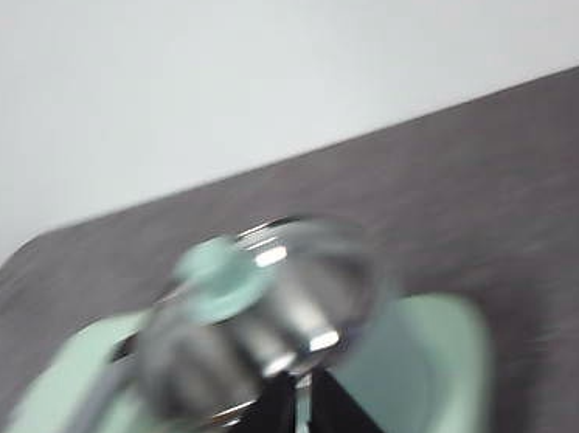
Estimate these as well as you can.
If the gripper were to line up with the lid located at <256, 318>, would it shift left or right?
left
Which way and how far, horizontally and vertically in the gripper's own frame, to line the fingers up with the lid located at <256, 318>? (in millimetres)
The gripper should go 24 millimetres left and 113 millimetres down.
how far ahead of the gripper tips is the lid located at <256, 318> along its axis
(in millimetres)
233 millimetres from the fingertips.
